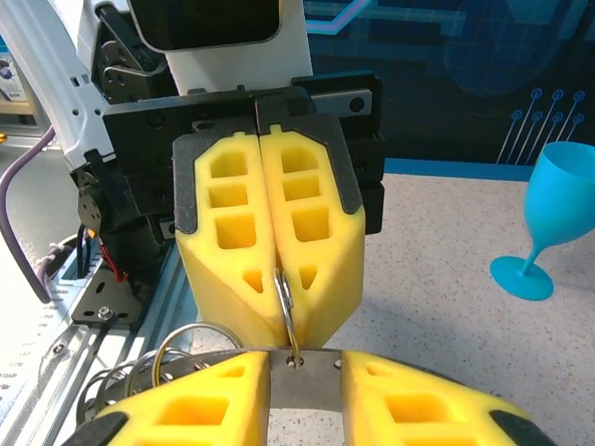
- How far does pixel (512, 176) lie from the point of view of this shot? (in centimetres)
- Approximately 70.3 centimetres.
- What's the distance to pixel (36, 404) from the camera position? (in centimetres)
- Approximately 33.3 centimetres.
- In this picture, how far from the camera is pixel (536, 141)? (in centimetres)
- Approximately 71.3 centimetres.
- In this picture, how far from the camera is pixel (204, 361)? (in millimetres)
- Approximately 97 millimetres.
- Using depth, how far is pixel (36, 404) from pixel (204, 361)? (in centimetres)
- Approximately 33.2 centimetres.
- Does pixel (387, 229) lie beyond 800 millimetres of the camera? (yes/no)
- No.
